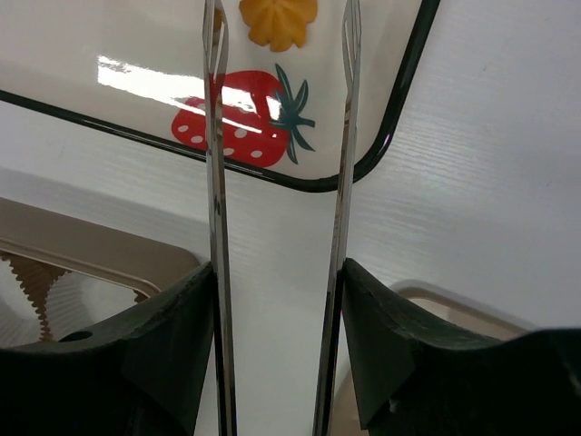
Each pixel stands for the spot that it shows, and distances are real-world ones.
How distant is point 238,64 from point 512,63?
15.5 cm

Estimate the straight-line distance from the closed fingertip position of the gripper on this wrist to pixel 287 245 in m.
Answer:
0.089

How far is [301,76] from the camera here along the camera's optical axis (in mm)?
208

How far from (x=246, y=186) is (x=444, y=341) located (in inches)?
7.09

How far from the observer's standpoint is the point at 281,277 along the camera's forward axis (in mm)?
245

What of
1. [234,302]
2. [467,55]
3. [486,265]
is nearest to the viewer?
[467,55]

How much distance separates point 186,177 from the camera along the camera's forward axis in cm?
23.4

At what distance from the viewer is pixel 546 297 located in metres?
0.229

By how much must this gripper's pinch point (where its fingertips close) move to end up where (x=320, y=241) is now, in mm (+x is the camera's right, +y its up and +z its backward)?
(23, 6, -86)

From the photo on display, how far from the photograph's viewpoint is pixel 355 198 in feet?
0.740

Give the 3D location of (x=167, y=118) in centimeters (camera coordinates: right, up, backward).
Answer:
(-7.8, 6.4, -22.3)

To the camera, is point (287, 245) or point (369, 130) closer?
point (369, 130)

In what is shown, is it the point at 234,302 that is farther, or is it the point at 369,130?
the point at 234,302

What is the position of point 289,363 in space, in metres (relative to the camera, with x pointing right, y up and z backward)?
(-0.002, -0.105, -0.262)

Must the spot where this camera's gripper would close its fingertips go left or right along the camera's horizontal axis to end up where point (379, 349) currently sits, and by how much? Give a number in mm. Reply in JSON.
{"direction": "right", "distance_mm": 26}

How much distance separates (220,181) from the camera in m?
0.227

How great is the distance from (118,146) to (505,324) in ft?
0.923

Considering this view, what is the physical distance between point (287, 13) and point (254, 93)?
4.7 cm

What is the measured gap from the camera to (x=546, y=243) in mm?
221

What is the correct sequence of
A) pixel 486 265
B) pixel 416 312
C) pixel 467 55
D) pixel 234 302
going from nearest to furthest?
pixel 416 312 < pixel 467 55 < pixel 486 265 < pixel 234 302

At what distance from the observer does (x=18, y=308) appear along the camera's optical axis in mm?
265

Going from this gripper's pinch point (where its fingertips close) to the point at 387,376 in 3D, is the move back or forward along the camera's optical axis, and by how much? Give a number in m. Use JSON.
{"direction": "back", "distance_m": 0.072}

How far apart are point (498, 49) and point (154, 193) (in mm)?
224

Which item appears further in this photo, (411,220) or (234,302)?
(234,302)

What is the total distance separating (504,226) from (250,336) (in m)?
0.185

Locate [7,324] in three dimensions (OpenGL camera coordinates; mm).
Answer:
(-210, -77, -262)

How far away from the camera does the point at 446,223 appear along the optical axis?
224mm
